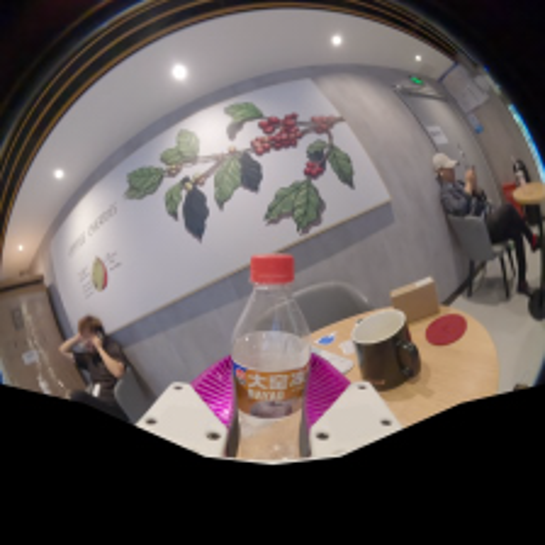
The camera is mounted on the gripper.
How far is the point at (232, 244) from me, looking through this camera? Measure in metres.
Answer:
1.256 m.
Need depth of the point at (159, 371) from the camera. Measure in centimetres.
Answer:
134.7 cm.
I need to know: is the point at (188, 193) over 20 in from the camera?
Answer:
Yes.
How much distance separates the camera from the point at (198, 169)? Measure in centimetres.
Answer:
121.5 cm.
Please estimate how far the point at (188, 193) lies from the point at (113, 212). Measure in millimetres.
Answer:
667 mm.
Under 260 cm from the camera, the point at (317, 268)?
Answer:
Yes.
